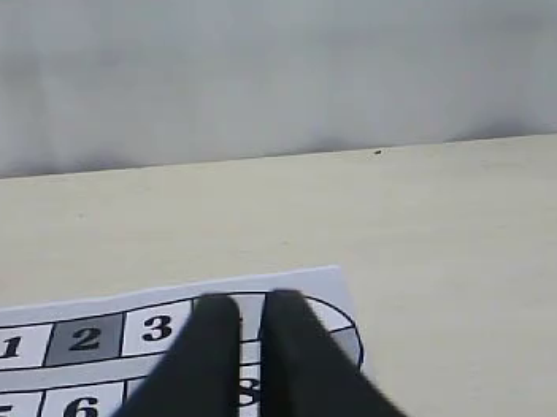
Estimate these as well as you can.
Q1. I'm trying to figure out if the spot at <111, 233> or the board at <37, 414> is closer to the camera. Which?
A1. board at <37, 414>

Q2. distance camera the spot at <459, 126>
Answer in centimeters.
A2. 75.2

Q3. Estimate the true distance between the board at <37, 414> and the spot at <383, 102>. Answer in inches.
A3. 17.0

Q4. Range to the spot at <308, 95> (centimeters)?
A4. 72.4

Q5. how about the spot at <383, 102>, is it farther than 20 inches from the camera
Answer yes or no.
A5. Yes.

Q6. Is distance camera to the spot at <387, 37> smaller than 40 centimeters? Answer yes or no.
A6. No.

